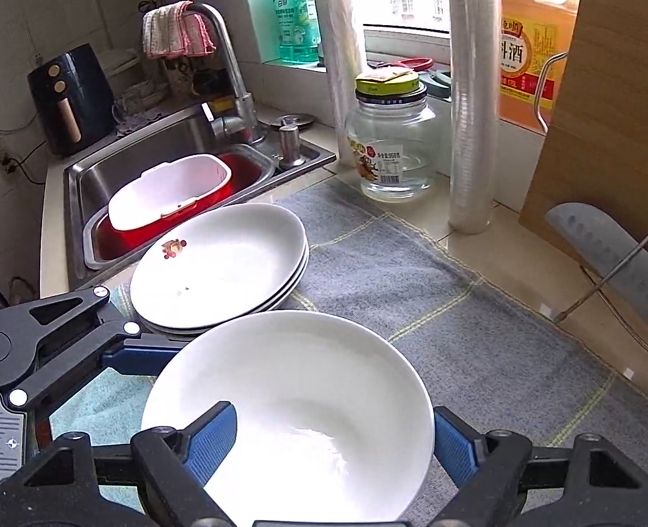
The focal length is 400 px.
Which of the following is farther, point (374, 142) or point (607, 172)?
point (374, 142)

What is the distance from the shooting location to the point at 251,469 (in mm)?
143

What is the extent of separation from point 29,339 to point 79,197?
781 mm

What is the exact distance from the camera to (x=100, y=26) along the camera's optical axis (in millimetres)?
1310

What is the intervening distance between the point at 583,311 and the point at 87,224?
0.734 m

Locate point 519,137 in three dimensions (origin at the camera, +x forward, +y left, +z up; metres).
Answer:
(0.393, -0.211, 0.144)

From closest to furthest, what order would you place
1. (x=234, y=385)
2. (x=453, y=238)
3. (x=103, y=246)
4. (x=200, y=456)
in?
(x=200, y=456) → (x=234, y=385) → (x=453, y=238) → (x=103, y=246)

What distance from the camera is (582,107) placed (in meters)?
0.261

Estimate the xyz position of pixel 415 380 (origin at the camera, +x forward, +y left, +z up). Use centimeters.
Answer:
(13.9, -3.3, -4.1)

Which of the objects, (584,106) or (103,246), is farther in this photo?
(103,246)

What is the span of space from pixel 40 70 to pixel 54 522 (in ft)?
3.999

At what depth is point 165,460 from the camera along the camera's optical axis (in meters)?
0.071

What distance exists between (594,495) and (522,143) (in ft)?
1.372

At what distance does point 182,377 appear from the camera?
0.146m

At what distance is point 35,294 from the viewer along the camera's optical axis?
66.19 inches

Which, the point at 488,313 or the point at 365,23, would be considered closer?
the point at 488,313

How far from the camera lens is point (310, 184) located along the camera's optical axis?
553mm

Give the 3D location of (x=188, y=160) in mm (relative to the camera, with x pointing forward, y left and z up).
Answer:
(693, 244, 191)

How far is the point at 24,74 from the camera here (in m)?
1.233

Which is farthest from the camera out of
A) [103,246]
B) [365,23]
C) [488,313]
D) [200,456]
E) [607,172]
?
[365,23]

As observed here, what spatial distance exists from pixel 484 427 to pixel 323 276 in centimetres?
21.2

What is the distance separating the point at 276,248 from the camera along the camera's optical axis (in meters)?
0.412

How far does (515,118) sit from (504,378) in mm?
282
